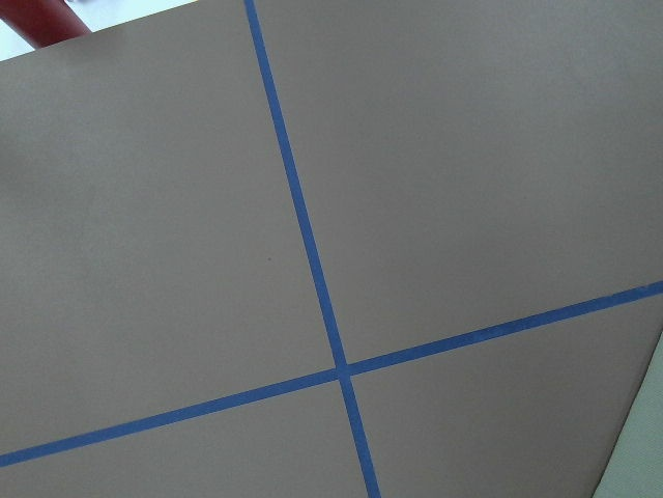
Depth of the point at 284,196 from the viewer? Roughly is fine.
Answer:
Approx. 44 cm.
What depth would a depth sensor at the camera report for the point at 219,337? Roughly is fine.
Answer:
Approx. 42 cm.
Based on this photo, what's the distance between the point at 29,402 and the point at 219,337? Roughly is fine.
Answer:
Approx. 18 cm.
From the camera, how far is the point at 29,402? Roughly is fine.
Answer:
Approx. 43 cm.
